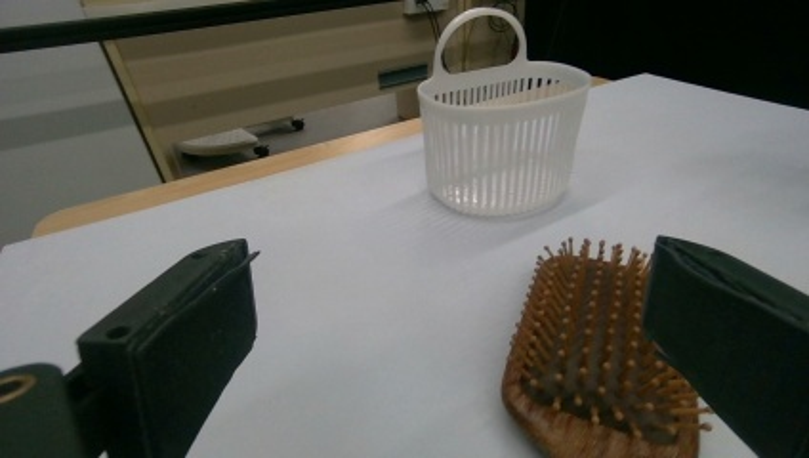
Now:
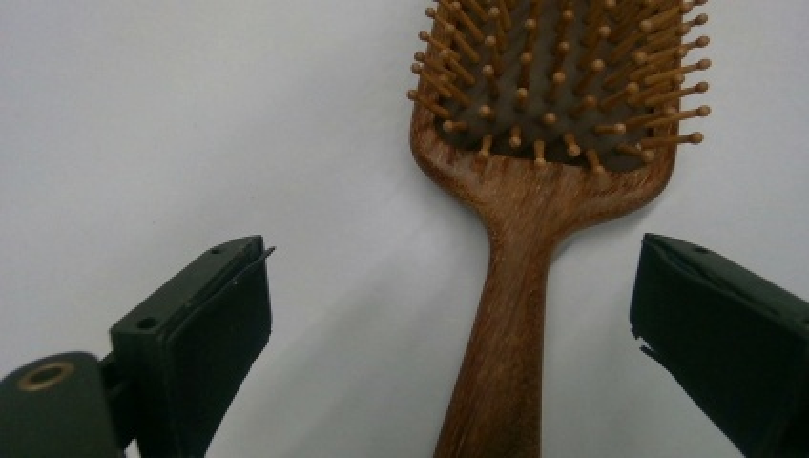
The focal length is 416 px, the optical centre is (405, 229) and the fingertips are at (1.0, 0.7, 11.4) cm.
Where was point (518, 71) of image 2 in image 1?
[579, 358]
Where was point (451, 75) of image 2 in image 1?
[534, 352]
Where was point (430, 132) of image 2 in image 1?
[516, 387]
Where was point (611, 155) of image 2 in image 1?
[648, 429]
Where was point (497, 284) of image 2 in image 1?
out of view
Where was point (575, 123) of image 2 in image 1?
[619, 400]
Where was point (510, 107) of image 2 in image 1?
[574, 380]
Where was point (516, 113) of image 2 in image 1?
[578, 385]
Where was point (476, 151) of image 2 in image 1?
[549, 405]
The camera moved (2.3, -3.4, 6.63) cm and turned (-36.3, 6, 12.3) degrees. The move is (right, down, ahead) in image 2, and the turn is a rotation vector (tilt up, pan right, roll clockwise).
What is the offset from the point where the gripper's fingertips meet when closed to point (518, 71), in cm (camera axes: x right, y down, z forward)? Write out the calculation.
Match in image 1: (579, 358)
Lens distortion: small
Without the rotation = (579, 358) rotated by (36.3, -6, -12.3) degrees = (528, 51)
Disparity in y = 51 - 71 = -20 px
Pixels from centre = 51 - 229 = -178 px
Depth = (focal length · move down - pixels from centre · move ahead) / disparity = (416 · (-3.4) - (-178) · 6.63) / (-20) = (-1414.4 - (-1180.14)) / (-20) = -234.26 / (-20) = 11.7 cm
Right of the camera = (x - centre x) · depth / focal length = (518 - 405) · 11.7 / 416 = 3.2 cm
Down from the camera = (y - centre y) · depth / focal length = (71 - 229) · 11.7 / 416 = -4.4 cm
From the fingertips = (right, down, depth) - fingertips = (3.2, -4.4, 11.7) - (1.0, 0.7, 11.4) = (2.2, -5.1, 0.3) cm
Between the fingers? no
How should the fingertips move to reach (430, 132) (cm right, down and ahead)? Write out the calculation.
Match in image 1: (516, 387)
Lens distortion: small
Without the rotation = (516, 387) rotated by (36.3, -6, -12.3) degrees = (469, 93)
Disparity in x = 469 - 430 = 39 px
Pixels from centre = 469 - 405 = 64 px
Depth = (focal length · move right - pixels from centre · move ahead) / disparity = (416 · 2.3 - 64 · 6.63) / 39 = (956.8 - 424.32) / 39 = 532.48 / 39 = 13.7 cm
Right of the camera = (x - centre x) · depth / focal length = (430 - 405) · 13.7 / 416 = 0.8 cm
Down from the camera = (y - centre y) · depth / focal length = (132 - 229) · 13.7 / 416 = -3.2 cm
From the fingertips = (right, down, depth) - fingertips = (0.8, -3.2, 13.7) - (1.0, 0.7, 11.4) = (-0.2, -3.9, 2.3) cm
Between the fingers? no
